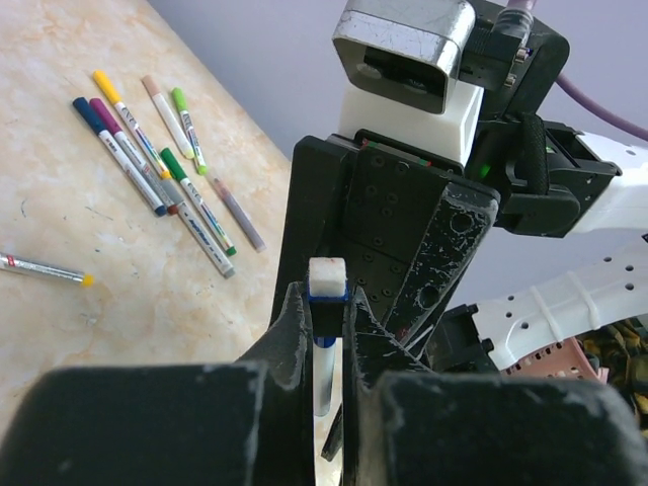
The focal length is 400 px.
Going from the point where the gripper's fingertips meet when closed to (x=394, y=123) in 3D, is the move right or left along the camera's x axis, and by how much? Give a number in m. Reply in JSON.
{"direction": "right", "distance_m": 0.026}

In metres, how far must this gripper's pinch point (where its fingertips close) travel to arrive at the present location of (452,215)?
0.055

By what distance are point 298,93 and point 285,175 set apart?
0.151m

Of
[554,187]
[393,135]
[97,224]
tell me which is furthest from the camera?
[97,224]

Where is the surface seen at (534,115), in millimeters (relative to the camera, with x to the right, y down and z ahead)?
(118, -74, 226)

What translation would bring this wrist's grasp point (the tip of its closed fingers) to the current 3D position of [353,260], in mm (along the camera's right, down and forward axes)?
(11, -11, 45)

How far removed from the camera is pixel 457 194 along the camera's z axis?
153mm

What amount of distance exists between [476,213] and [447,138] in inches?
1.31

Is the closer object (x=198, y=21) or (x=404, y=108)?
(x=404, y=108)

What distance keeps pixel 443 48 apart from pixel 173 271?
0.318m

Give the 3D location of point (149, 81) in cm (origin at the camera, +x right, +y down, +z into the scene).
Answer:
(-22.4, -20.2, 48.9)

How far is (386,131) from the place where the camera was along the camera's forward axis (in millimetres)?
168

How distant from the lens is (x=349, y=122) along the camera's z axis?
17.5cm

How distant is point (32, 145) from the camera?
329 mm

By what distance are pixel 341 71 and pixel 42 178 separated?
0.474 m

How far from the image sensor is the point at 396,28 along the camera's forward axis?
0.124 m

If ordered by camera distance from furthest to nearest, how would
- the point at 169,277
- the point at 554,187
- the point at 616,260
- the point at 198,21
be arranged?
1. the point at 198,21
2. the point at 616,260
3. the point at 169,277
4. the point at 554,187

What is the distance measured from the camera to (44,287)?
0.906 ft

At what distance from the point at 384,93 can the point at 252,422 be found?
0.479ft

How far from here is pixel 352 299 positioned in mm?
124

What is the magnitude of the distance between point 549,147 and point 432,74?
17.5 cm

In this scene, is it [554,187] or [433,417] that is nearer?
[433,417]

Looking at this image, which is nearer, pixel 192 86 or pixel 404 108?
pixel 404 108

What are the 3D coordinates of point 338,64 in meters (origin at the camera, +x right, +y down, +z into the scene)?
(0.015, -0.293, 0.642)

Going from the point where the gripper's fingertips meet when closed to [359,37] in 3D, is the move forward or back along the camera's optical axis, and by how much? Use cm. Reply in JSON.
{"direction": "back", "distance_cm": 2.2}

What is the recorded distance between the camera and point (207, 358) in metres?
0.344

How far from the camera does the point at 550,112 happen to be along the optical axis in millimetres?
601
